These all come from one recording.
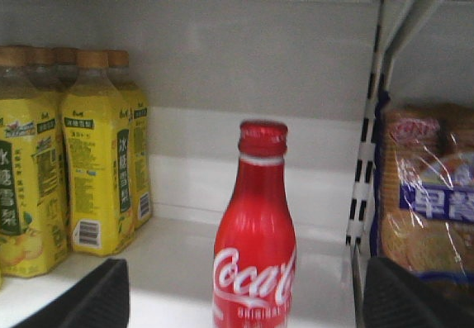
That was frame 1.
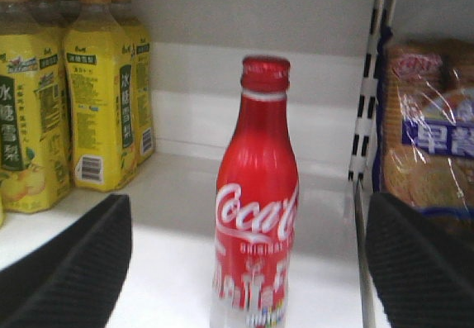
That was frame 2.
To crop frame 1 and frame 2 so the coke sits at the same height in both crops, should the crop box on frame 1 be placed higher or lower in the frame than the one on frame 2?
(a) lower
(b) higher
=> a
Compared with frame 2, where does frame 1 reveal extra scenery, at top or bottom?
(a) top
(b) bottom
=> a
